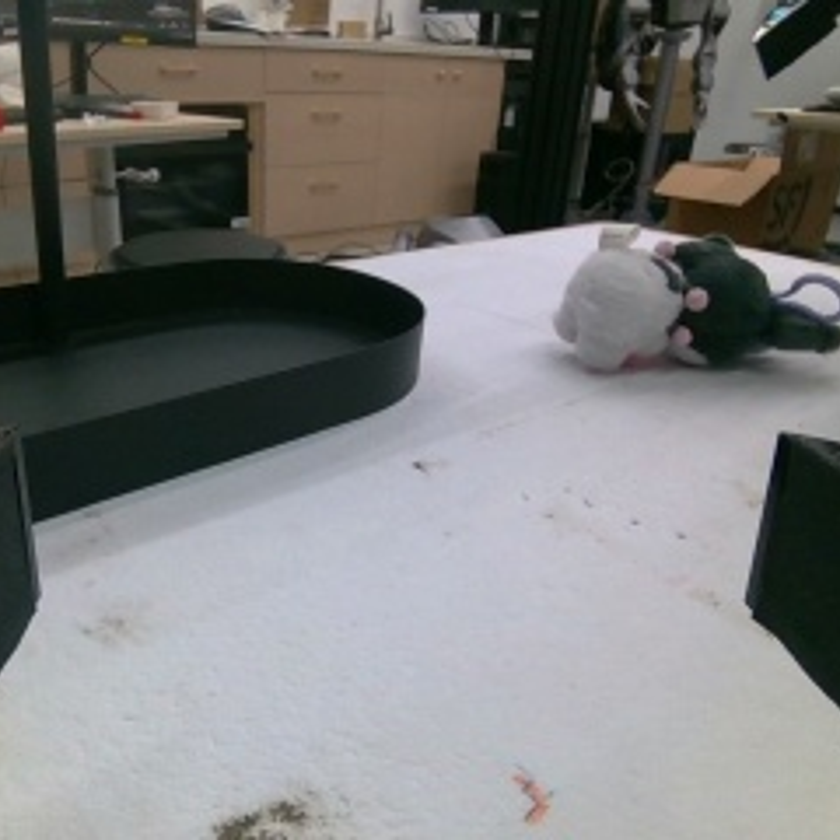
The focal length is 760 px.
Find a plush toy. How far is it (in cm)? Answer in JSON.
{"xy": [677, 302], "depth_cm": 34.6}
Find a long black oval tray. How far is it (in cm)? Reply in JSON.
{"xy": [152, 372], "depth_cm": 34.6}
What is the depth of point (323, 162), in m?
3.072
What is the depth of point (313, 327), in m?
0.408
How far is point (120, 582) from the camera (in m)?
0.211
